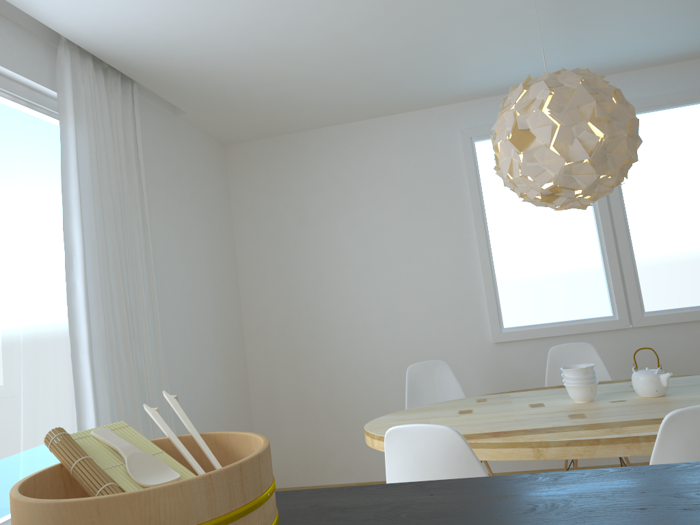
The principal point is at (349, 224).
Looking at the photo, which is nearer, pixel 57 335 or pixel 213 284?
pixel 57 335

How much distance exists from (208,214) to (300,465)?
2.00 m

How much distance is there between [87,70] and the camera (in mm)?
3062

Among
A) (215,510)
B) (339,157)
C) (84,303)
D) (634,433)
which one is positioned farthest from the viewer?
(339,157)

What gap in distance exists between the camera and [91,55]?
10.3ft

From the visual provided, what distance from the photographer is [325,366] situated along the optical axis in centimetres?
459

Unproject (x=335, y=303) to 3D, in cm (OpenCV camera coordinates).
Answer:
(-11, 60, 463)

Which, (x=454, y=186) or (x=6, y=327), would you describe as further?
(x=454, y=186)

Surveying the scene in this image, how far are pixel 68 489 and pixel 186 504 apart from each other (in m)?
0.35

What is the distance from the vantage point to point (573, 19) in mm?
3376

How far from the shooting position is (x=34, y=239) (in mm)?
2734

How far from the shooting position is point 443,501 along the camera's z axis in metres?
0.99

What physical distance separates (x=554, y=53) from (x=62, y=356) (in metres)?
3.30

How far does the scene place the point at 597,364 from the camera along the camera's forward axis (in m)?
3.56

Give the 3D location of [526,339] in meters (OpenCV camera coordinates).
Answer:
(1.26, 0.82, 4.32)

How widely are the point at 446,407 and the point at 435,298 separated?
150cm

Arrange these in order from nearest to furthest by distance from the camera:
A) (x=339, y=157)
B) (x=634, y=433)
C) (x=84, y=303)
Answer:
(x=634, y=433) < (x=84, y=303) < (x=339, y=157)

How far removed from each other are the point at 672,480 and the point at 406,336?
3.57m

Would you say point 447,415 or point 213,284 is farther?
point 213,284

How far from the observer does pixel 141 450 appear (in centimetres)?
103

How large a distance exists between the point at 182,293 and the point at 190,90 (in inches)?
49.9

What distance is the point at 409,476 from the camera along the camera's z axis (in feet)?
6.22

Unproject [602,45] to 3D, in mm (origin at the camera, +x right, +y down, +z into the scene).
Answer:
(1591, -1127, 3811)
